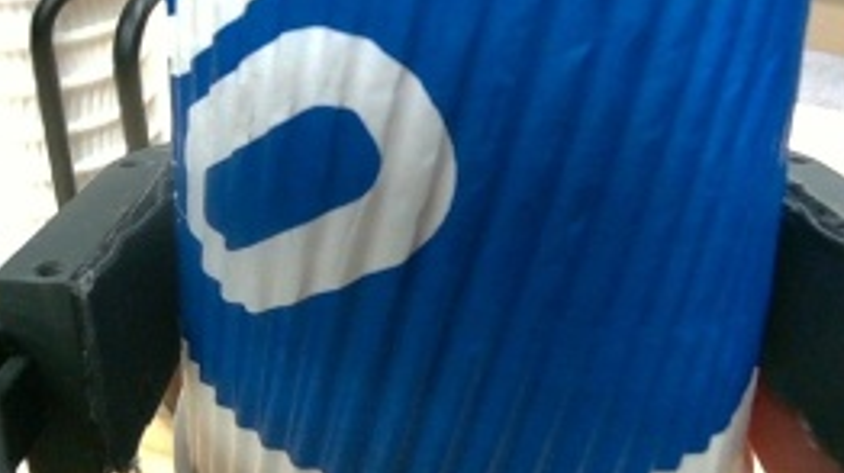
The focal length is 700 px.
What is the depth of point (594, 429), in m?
0.061
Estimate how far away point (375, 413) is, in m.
0.061
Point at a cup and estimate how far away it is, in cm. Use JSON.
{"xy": [491, 159], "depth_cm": 5.3}
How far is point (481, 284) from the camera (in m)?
0.056
